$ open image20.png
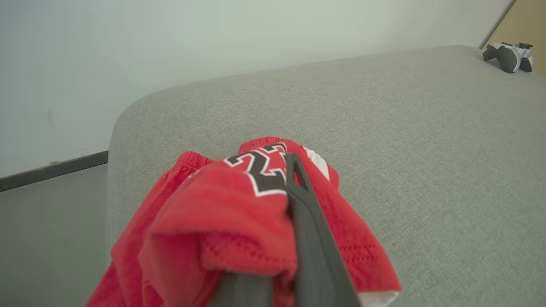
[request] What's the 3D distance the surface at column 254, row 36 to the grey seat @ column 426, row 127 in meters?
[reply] 0.475
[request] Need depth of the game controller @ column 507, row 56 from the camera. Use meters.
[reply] 0.434
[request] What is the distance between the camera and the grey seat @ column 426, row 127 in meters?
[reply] 0.300
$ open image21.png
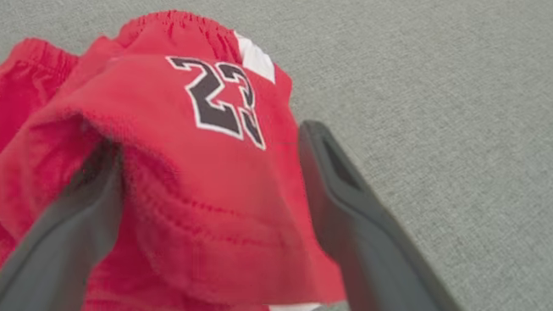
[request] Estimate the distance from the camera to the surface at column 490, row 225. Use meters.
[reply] 0.228
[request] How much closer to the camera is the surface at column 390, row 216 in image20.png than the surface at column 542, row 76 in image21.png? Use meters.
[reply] 0.112
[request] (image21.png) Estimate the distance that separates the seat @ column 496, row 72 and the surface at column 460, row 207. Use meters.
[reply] 0.127
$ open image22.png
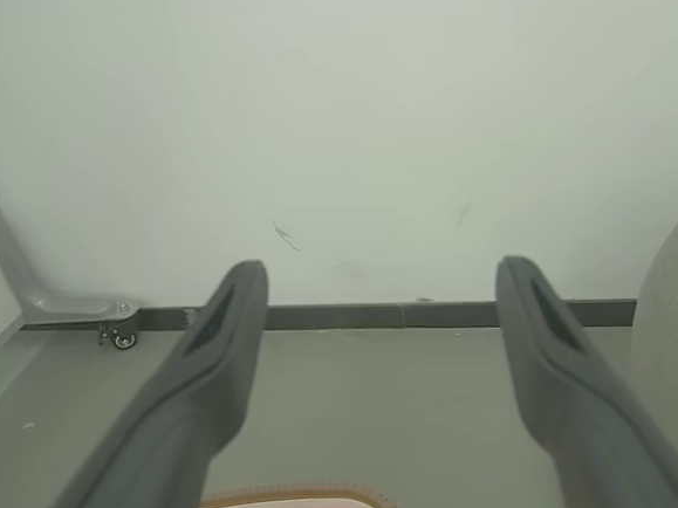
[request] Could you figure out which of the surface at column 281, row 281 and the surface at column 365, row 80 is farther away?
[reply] surface at column 281, row 281
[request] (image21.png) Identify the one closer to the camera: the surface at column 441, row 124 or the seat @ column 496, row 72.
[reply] surface at column 441, row 124
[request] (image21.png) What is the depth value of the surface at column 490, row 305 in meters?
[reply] 0.196
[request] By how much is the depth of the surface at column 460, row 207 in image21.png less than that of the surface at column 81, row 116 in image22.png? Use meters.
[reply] 0.627
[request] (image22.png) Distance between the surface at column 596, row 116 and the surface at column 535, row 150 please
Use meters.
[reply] 0.077
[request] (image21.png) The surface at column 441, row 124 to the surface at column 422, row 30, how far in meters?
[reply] 0.093
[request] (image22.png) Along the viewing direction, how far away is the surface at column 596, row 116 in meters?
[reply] 0.691
